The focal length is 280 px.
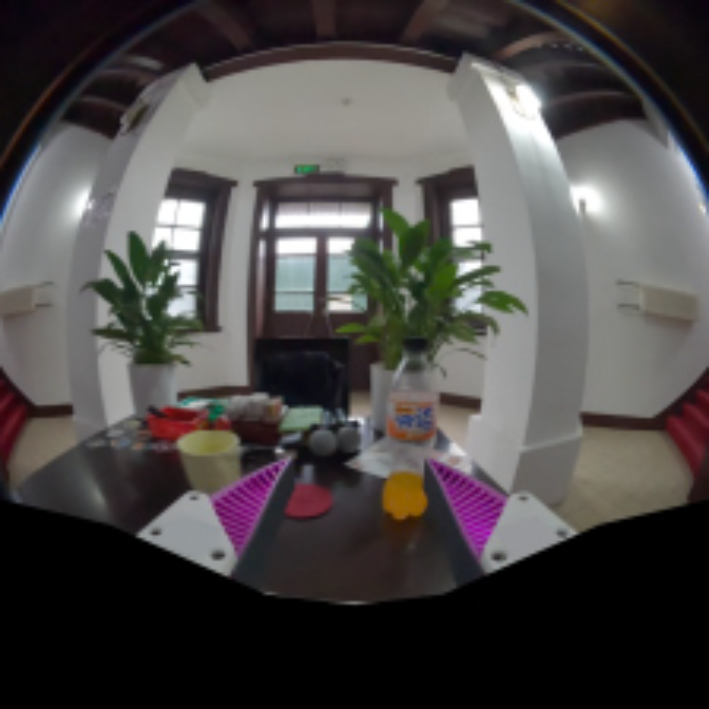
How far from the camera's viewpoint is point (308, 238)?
13.248 feet

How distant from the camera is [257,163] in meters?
3.274

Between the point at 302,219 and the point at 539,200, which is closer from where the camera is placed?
the point at 539,200

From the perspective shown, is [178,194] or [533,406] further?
[178,194]

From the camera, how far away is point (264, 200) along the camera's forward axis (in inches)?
141.71

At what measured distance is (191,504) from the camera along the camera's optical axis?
0.248 feet

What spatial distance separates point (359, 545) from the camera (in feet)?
0.733

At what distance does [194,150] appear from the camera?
2406 mm

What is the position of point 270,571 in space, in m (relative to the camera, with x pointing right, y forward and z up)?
(-0.076, 0.176, -0.193)

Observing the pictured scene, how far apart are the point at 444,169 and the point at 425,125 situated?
1029 mm

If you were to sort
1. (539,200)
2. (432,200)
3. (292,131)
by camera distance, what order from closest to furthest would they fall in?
(539,200) → (292,131) → (432,200)

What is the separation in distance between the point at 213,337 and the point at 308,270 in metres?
1.760

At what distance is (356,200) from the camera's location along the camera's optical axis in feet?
13.214

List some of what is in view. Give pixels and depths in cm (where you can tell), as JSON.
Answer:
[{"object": "dark table", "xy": [333, 555], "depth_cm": 20.8}, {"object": "small orange cup", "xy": [403, 492], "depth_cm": 27.3}, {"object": "yellow-green bowl", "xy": [210, 454]}, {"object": "clear plastic bottle", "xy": [413, 406]}]

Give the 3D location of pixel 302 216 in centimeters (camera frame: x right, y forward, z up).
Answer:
(-85.7, 396.2, 216.1)

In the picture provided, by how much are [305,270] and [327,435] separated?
4.009 m

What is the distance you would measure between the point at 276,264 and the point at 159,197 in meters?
2.552

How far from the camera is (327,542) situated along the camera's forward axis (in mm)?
226
